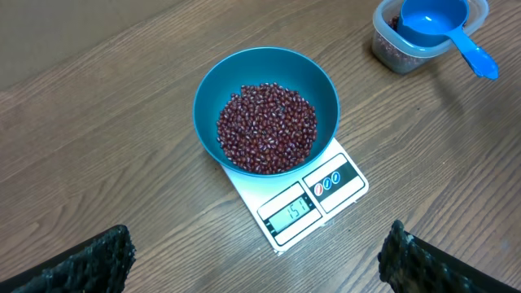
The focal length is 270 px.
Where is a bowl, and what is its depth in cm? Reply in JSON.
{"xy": [322, 86], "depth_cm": 32.6}
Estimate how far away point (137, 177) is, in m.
0.383
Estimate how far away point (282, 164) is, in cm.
32.9
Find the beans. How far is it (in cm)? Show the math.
Position in the image: (266, 129)
Opposite edges: (217, 128), (316, 128)
Size in the image = 316 - 217 = 99 px
Physical size ~ 12.9 cm
Depth = focal length * physical size / size in the image = 270 * 12.9 / 99 = 35.2 cm
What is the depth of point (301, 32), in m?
0.474
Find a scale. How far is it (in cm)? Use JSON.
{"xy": [313, 199], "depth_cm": 34.5}
